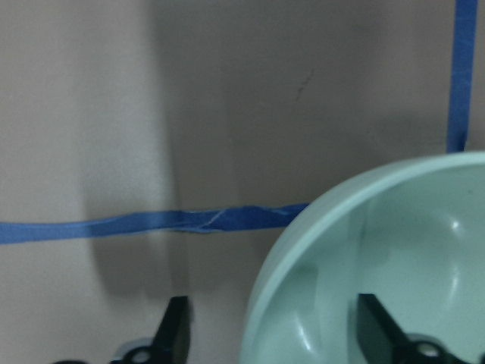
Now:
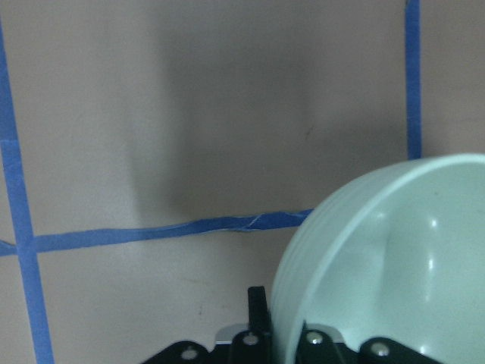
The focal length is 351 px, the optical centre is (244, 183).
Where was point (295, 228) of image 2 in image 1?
[278, 230]
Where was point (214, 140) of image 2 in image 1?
[154, 94]
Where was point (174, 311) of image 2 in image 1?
[98, 338]
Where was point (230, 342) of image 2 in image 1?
on the gripper
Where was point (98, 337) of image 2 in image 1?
out of view
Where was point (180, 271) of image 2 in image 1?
[106, 286]
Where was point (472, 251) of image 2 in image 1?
out of view
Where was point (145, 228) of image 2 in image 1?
[50, 223]
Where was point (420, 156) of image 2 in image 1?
[465, 133]
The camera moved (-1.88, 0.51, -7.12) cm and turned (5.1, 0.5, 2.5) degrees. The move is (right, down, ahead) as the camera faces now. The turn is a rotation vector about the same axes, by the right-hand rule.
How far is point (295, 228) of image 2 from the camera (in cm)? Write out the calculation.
In image 1: (278, 230)
Lens distortion: small
Corrected for the turn = (278, 230) rotated by (-5.1, -0.5, -2.5) degrees = (278, 261)
Shift in y = 261 - 228 = 33 px
Pixels from centre = 261 - 183 = 78 px
Depth = (focal length * move down - pixels from centre * move ahead) / shift = (351 * 0.51 - 78 * (-7.12)) / 33 = (179.01 - (-555.36)) / 33 = 734.37 / 33 = 22.3 cm
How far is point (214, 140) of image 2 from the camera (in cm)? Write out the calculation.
In image 1: (154, 94)
Lens distortion: small
Corrected for the turn = (154, 94) rotated by (-5.1, -0.5, -2.5) degrees = (149, 130)
Shift in x = 149 - 214 = -65 px
Pixels from centre = 149 - 244 = -95 px
Depth = (focal length * move right - pixels from centre * move ahead) / shift = (351 * (-1.88) - (-95) * (-7.12)) / (-65) = (-659.88 - 676.4) / (-65) = -1336.28 / (-65) = 20.6 cm
